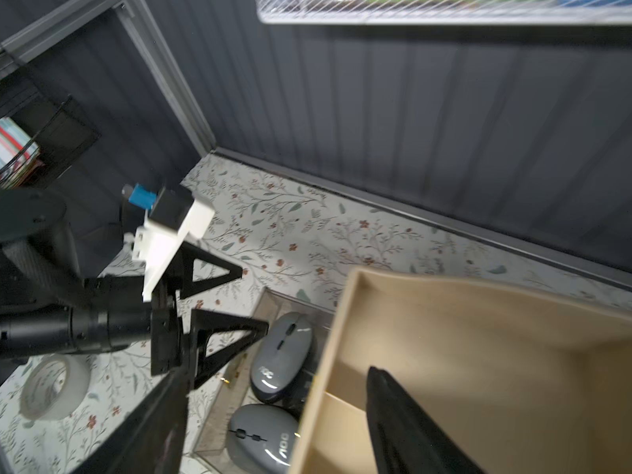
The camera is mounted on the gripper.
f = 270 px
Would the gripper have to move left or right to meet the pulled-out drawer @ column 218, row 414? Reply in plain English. I'm going with left.
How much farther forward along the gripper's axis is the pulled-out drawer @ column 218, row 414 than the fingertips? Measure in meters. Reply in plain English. That'd be 0.124 meters.
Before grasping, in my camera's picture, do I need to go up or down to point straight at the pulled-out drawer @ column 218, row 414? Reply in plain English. Head down to aim at the pulled-out drawer @ column 218, row 414.
